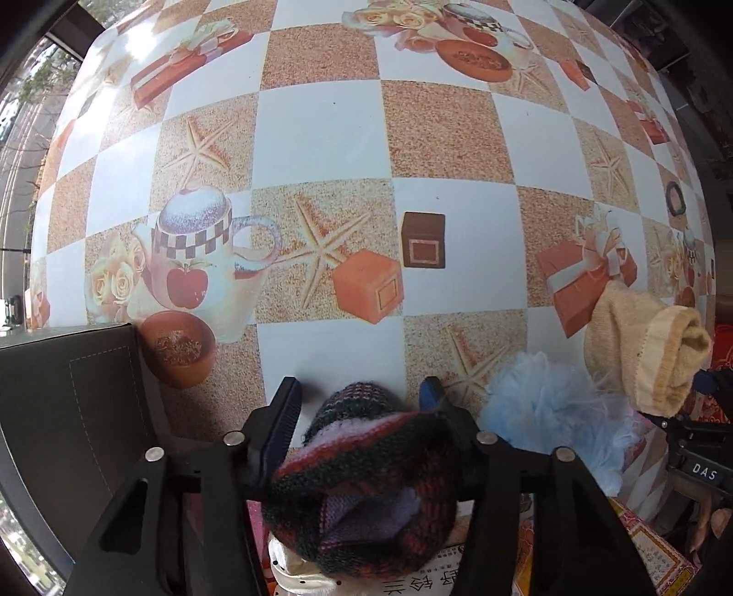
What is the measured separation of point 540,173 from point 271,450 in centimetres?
18.0

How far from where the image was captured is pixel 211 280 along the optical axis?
0.119 metres

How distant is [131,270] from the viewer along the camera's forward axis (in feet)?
0.386

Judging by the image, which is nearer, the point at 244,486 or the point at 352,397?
the point at 244,486

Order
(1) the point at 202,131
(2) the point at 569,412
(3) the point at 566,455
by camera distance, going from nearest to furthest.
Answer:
(3) the point at 566,455 → (2) the point at 569,412 → (1) the point at 202,131

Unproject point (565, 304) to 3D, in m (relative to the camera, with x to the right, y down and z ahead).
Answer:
(0.112, -0.004, 0.124)

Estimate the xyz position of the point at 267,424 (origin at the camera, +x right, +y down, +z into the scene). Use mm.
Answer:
(-31, 38, 88)

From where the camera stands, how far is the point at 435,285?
0.398 feet

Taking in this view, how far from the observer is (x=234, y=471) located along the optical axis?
65 mm

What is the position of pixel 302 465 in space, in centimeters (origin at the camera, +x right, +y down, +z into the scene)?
(-1.6, 4.3, 7.0)

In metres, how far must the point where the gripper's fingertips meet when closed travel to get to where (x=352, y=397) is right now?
0.019

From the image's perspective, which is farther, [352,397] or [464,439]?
[352,397]

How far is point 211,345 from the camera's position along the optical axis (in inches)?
4.77

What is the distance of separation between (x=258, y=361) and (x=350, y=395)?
0.149ft

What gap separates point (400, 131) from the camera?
115 millimetres

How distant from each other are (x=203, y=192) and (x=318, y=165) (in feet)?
0.196

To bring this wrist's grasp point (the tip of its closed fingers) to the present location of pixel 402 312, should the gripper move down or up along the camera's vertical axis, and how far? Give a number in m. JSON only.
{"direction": "up", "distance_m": 0.035}

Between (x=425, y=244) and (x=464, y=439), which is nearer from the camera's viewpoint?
(x=464, y=439)

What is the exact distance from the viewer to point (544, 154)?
0.116 metres

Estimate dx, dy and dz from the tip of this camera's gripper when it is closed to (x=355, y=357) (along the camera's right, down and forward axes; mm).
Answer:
(-2, -15, -7)

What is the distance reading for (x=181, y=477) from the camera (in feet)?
0.200

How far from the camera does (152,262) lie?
118mm

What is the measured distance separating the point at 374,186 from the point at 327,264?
4.1 cm

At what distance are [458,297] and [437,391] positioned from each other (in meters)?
0.043

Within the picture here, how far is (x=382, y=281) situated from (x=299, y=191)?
5.6cm

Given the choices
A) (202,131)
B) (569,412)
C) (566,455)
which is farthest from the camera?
(202,131)

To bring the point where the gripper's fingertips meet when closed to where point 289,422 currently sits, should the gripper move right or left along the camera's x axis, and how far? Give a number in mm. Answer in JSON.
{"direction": "left", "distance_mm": 27}
